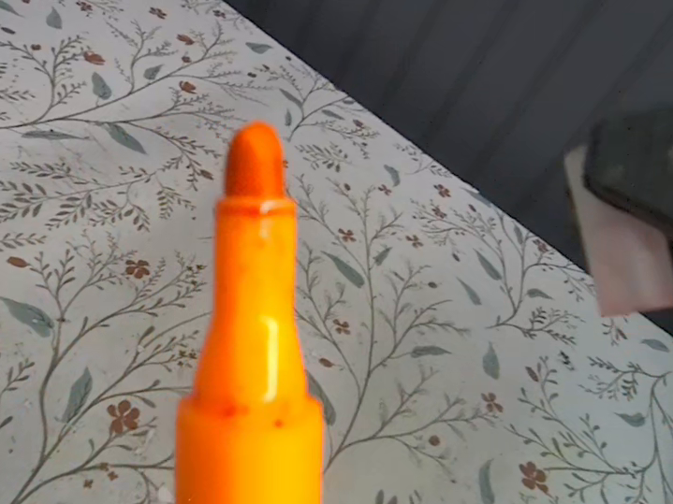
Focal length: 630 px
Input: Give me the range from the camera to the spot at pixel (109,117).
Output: 41.7 cm
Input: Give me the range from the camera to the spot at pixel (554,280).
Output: 55.3 cm
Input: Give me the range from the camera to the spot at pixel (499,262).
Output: 53.1 cm
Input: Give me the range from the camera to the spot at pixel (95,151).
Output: 38.8 cm
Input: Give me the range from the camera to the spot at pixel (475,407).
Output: 39.7 cm
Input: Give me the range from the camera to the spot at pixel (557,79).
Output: 60.3 cm
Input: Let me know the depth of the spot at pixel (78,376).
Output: 27.4 cm
